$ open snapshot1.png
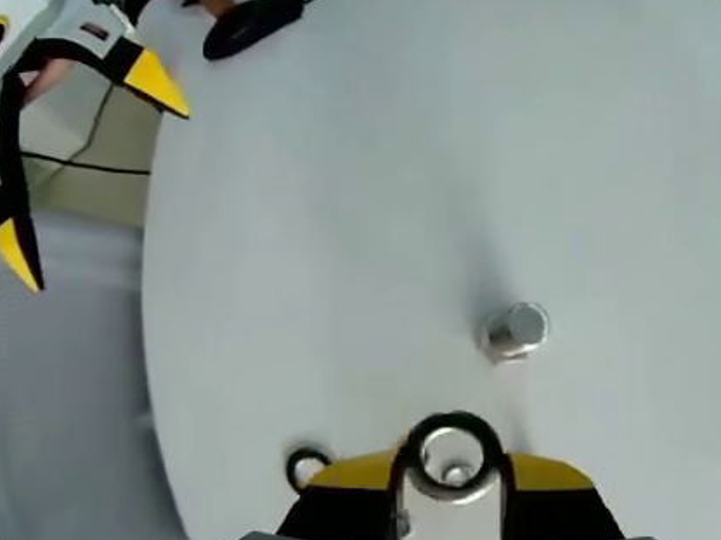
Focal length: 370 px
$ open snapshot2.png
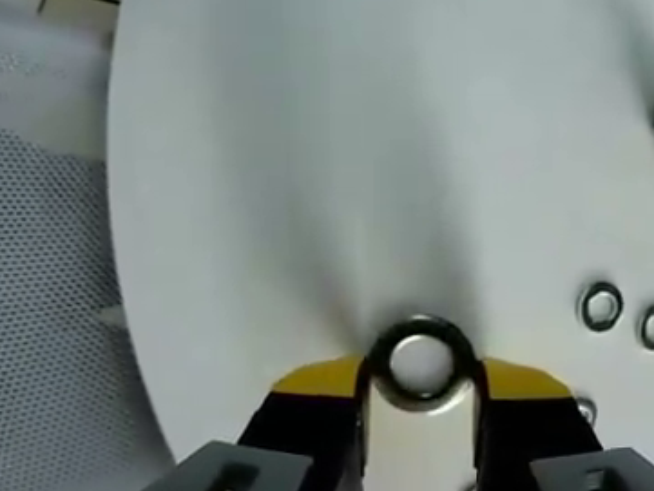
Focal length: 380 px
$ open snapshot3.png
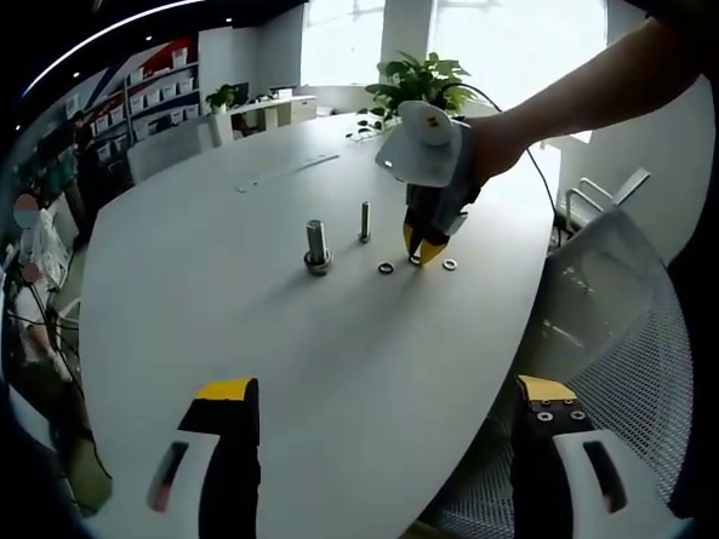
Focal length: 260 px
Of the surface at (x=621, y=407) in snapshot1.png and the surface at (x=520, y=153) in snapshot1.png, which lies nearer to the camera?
The surface at (x=621, y=407) in snapshot1.png, by the look of it.
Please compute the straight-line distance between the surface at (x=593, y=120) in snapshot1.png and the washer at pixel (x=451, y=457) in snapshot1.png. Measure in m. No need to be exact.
Around 0.25 m, point to point.
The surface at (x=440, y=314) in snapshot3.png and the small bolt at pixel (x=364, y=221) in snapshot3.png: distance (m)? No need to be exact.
I get 0.16 m.
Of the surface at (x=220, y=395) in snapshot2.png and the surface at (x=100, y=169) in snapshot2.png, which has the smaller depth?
It looks like the surface at (x=220, y=395) in snapshot2.png is nearer.
